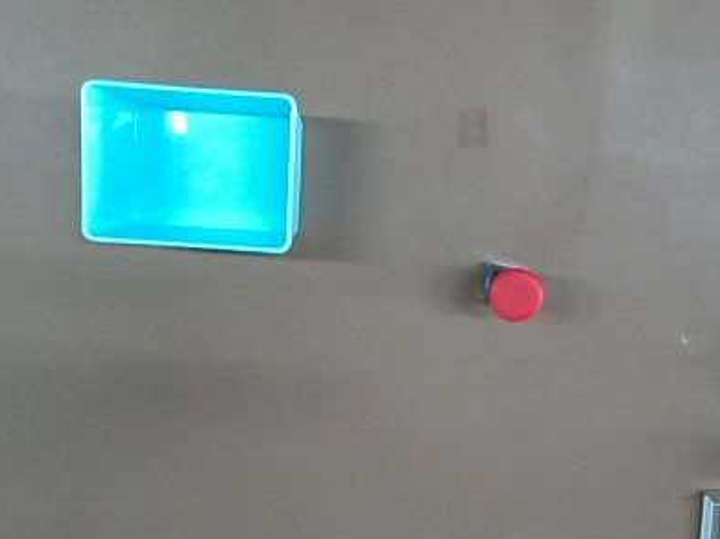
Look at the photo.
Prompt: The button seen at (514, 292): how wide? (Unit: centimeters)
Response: 4.5 centimeters wide.

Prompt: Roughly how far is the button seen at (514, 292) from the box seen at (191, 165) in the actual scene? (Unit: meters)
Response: Looks like 0.271 meters.

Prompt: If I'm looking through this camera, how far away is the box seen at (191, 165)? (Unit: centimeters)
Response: The depth is 55.6 centimeters.

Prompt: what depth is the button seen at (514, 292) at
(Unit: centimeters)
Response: I'd estimate 50.6 centimeters.

